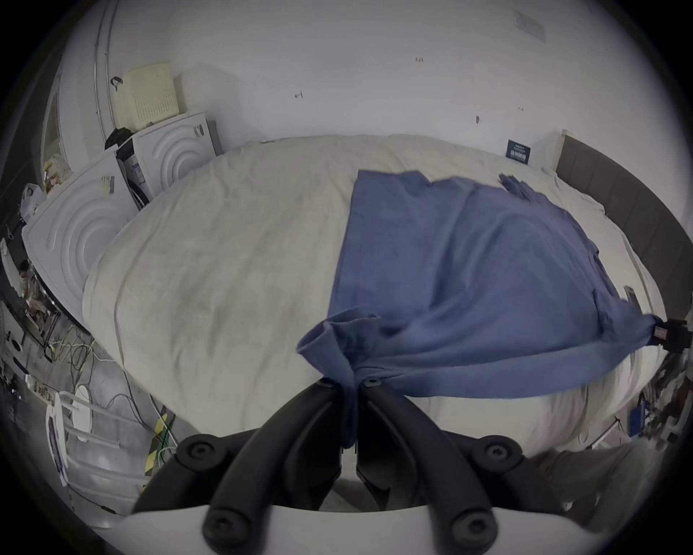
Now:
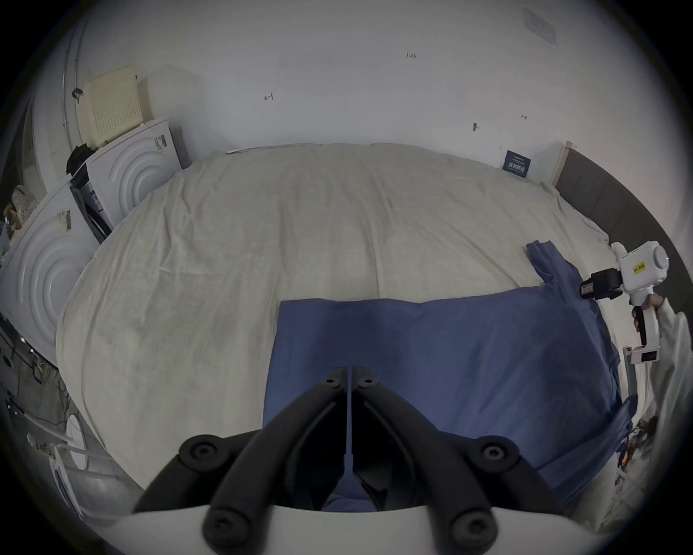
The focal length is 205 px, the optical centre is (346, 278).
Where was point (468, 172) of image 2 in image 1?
[470, 154]
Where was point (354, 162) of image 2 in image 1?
[375, 144]
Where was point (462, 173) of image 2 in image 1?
[465, 154]
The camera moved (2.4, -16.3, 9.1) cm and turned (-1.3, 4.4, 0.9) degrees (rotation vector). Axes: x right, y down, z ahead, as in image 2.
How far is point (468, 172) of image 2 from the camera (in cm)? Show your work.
In image 1: (470, 154)
Lens distortion: too large to triangulate
Depth by eye: about 60.1 cm
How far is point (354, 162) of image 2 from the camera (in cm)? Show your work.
In image 1: (375, 144)
Lens distortion: too large to triangulate
Depth by eye: about 57.5 cm
